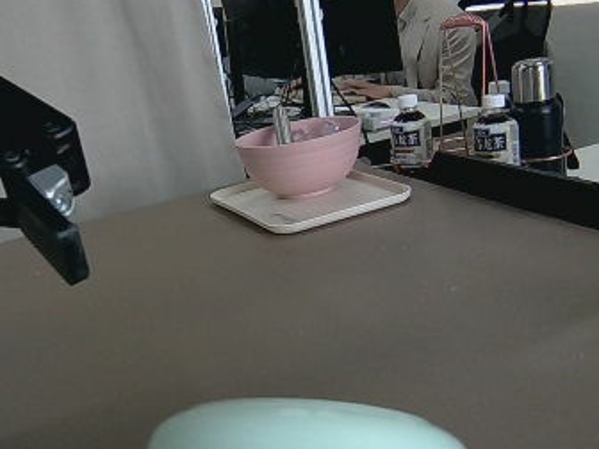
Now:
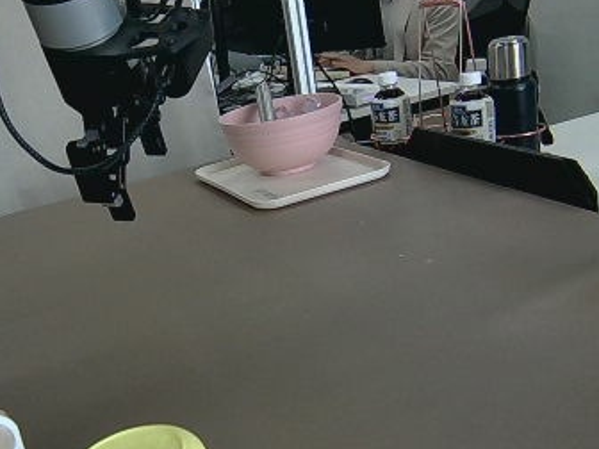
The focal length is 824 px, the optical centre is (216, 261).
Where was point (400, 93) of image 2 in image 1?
[420, 116]
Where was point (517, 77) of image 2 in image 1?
[542, 100]
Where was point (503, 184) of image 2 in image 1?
[530, 209]
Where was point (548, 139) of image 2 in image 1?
[573, 164]
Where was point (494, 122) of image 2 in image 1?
[519, 145]
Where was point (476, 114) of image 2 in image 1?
[500, 138]
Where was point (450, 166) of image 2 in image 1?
[474, 190]
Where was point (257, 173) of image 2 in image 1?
[274, 197]
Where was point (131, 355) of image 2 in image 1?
[143, 385]
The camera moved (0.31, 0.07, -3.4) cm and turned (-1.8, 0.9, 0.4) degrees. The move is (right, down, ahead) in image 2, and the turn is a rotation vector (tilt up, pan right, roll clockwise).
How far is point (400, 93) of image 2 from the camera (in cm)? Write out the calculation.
In image 1: (420, 116)
Lens distortion: small
With the camera's turn undone = (420, 116) rotated by (1.8, -0.9, -0.4) degrees = (406, 88)
Disparity in x = 406 - 400 = 6 px, too small to triangulate
Depth by eye ≈ 132.6 cm
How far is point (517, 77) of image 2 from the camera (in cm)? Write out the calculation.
In image 1: (542, 100)
Lens distortion: small
With the camera's turn undone = (542, 100) rotated by (1.8, -0.9, -0.4) degrees = (528, 72)
Disparity in x = 528 - 517 = 11 px
Pixels from centre = 528 - 216 = 312 px
Depth = (focal length * move right - pixels from centre * move ahead) / disparity = (824 * 0.31 - 312 * (-3.4)) / 11 = (255.44 - (-1060.8)) / 11 = 1316.24 / 11 = 119.7 cm
